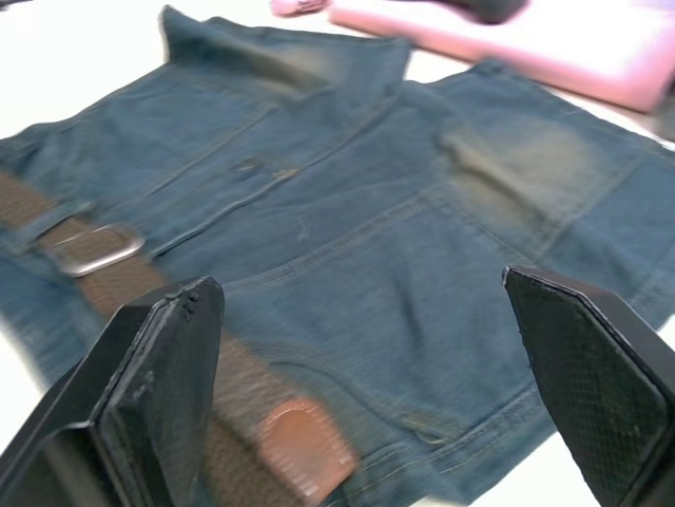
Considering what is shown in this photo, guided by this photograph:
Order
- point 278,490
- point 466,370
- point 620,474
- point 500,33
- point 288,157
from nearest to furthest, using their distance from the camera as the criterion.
1. point 620,474
2. point 278,490
3. point 466,370
4. point 288,157
5. point 500,33

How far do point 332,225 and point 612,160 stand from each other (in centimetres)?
21.7

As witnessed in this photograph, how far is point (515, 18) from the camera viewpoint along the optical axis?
40.1 centimetres

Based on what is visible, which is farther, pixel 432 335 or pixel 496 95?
pixel 496 95

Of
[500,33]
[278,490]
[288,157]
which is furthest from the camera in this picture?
[500,33]

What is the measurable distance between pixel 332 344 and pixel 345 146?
167mm

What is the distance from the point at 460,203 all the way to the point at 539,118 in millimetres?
128

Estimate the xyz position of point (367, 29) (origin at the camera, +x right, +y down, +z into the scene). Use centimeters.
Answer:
(3.4, -24.1, 44.8)

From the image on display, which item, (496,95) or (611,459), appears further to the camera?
(496,95)

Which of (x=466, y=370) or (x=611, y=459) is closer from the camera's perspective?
(x=611, y=459)

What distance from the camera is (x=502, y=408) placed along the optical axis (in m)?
0.189

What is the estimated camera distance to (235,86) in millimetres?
391

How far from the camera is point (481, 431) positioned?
181 mm

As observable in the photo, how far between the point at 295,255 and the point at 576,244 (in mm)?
175

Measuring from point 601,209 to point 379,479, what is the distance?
8.91 inches

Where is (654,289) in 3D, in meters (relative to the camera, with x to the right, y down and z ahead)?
(0.180, 0.021, 0.232)

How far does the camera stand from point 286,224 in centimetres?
26.5

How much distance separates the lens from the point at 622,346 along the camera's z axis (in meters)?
0.063

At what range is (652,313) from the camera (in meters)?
0.222

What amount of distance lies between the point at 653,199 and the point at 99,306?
1.140 feet

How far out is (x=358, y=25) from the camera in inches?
17.88

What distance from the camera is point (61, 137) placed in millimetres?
338

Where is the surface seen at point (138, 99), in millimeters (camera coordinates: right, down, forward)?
(-180, -138, 376)
